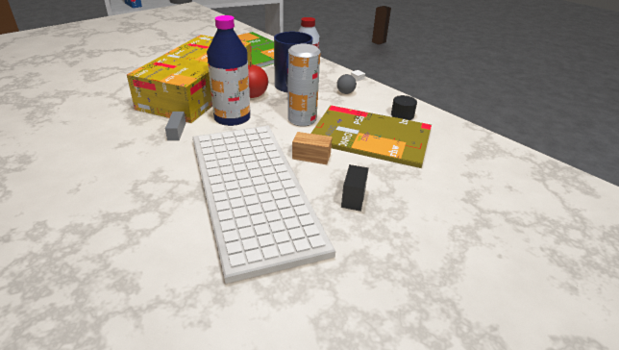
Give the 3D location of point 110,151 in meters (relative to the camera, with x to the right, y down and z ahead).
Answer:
(-0.319, -0.038, 0.650)

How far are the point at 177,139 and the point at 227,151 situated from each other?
0.342 feet

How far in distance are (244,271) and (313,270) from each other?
0.079 metres

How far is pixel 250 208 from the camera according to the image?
1.743ft

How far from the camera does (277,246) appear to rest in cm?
48.4

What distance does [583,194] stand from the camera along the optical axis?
609mm

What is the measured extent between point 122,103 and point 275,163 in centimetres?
37.2

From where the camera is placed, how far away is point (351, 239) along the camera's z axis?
0.517 m

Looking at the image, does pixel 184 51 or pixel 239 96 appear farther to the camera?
pixel 184 51

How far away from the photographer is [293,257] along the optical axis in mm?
472

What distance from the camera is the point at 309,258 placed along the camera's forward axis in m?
0.476

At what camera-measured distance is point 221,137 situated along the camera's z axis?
0.665 m

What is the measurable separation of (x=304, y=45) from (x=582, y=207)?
478 mm

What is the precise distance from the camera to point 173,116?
69.8cm

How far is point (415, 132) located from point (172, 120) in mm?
414

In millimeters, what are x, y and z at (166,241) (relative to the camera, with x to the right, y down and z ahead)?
(-175, 81, 502)

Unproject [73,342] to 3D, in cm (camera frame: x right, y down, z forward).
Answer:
(-22.6, 16.0, 39.4)

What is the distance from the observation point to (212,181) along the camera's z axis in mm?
572

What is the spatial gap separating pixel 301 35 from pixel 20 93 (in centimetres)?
56.9
